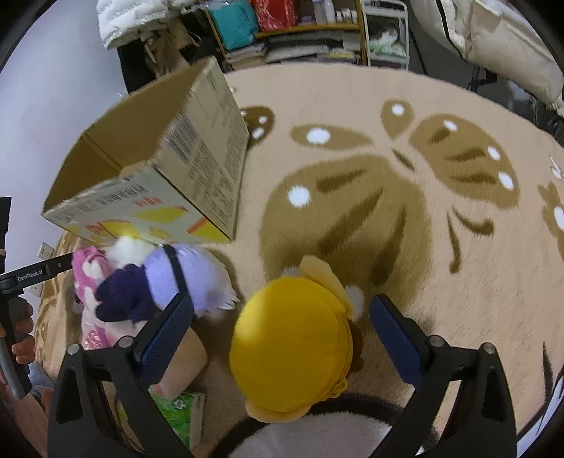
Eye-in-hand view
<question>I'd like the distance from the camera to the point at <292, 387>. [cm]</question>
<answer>9.8</answer>
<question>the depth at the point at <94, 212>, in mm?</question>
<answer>136</answer>
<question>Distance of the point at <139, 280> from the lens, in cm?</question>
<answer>12.4</answer>
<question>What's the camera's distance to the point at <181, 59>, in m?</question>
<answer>0.752</answer>
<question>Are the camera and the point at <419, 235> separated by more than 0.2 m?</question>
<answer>no</answer>
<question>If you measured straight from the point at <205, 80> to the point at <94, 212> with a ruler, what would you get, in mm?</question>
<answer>144</answer>
